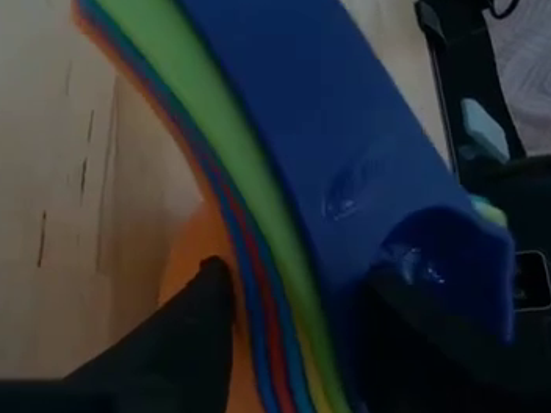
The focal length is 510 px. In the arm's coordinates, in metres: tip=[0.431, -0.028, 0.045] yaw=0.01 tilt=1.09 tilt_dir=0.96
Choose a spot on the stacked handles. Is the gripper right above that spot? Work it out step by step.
Stacked handles: pixel (277, 332)
Spot straight below the gripper: (296, 284)
Error right in the image ≈ -0.012 m
Error up in the image ≈ -0.012 m
Image right, in the arm's axes = (cos(yaw), sin(yaw)) = (cos(0.01), sin(0.01)) = (1.000, 0.010)
Image up, in the arm's axes = (-sin(yaw), cos(yaw)) = (-0.010, 1.000)
Move = error right × image right + error up × image up = -0.012 × (1.000, 0.010) + (-0.012) × (-0.010, 1.000) = (-0.012, -0.012) m
Target = tip + move = (0.431, -0.028) + (-0.012, -0.012) = (0.419, -0.040) m
Length of the move = √((-0.012)² + (-0.012)²) = 0.017 m
Lined up (within 0.02 m)? 0.017 < 0.02, so yes
